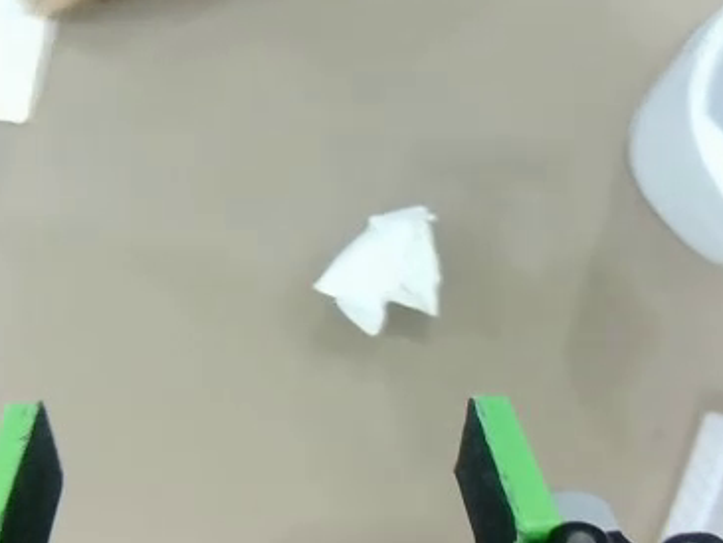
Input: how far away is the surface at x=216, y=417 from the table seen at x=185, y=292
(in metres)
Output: 0.083 metres
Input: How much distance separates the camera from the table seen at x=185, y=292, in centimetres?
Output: 45.2 centimetres
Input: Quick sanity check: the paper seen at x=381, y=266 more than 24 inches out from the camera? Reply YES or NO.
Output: NO
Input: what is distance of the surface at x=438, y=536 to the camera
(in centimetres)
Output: 43.2 centimetres
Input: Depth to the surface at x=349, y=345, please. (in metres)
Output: 0.436 metres
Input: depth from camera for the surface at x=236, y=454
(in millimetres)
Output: 452 millimetres
